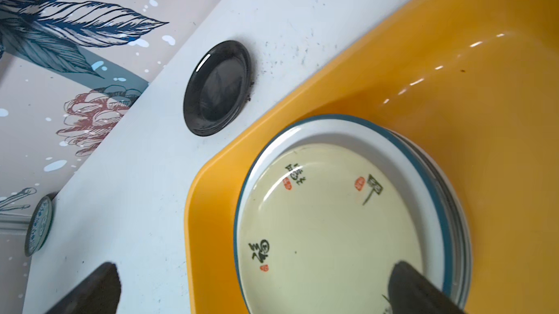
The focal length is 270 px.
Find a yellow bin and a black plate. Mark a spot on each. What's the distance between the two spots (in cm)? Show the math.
Yellow bin: pixel (501, 70), depth ≈ 21.4 cm
Black plate: pixel (219, 83), depth ≈ 44.7 cm
Difference across the image ≈ 25.1 cm
Depth difference = 44.7 - 21.4 = 23.3 cm
Straight-line distance = √(difference across the image² + depth difference²) = √(25.1² + 23.3²) = 34.2 cm
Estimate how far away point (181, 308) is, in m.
0.356
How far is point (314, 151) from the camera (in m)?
0.235
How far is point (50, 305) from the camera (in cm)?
59.9
